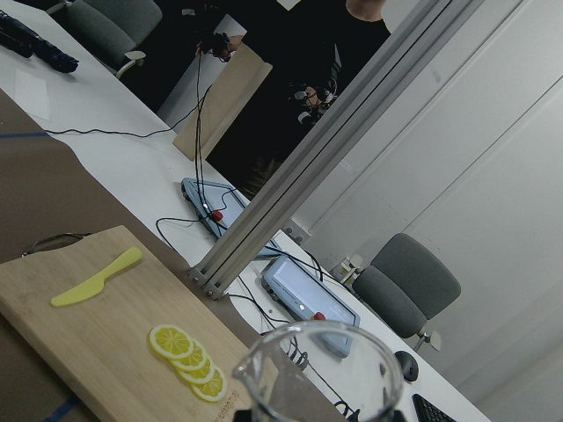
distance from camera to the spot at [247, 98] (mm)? 1306 millimetres
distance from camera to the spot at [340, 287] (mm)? 1334 millimetres
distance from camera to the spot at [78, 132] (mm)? 1011 millimetres
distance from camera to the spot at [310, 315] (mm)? 1012 millimetres
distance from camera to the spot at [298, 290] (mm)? 1076 millimetres
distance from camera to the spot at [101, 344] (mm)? 463 millimetres
